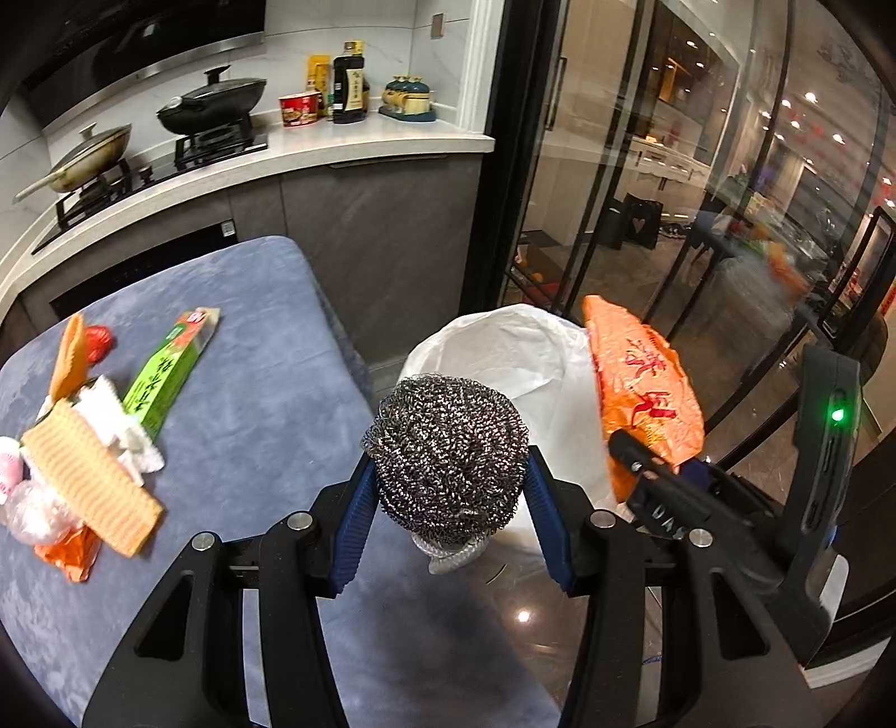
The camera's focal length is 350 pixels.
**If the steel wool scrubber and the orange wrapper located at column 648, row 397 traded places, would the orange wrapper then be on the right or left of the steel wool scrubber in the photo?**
left

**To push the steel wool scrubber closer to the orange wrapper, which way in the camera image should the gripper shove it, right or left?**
right

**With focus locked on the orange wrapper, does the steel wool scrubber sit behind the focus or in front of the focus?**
in front of the focus

